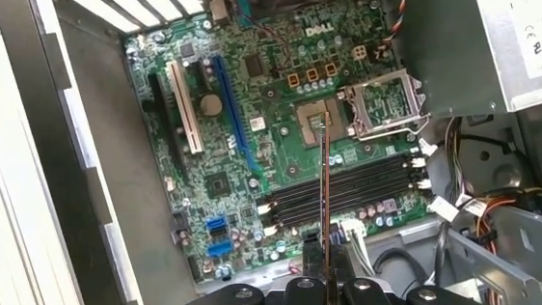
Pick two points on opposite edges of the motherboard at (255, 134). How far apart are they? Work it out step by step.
Real span ≈ 24.5 cm
Opposite edges: (158, 160), (414, 93)
Span in pixels = √((414 − 158)² + (160 − 93)²) = 265 px
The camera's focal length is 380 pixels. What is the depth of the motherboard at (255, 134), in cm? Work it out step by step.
Distance = focal length × real span ÷ span in pixels = 380 × 24.5 ÷ 265 = 35.1 cm
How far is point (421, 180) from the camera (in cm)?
35.4
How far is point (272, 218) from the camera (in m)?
0.354
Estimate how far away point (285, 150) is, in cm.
36.3
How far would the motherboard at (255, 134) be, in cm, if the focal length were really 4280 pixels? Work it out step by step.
Distance = focal length × real span ÷ span in pixels = 4280 × 24.5 ÷ 265 = 395.7 cm
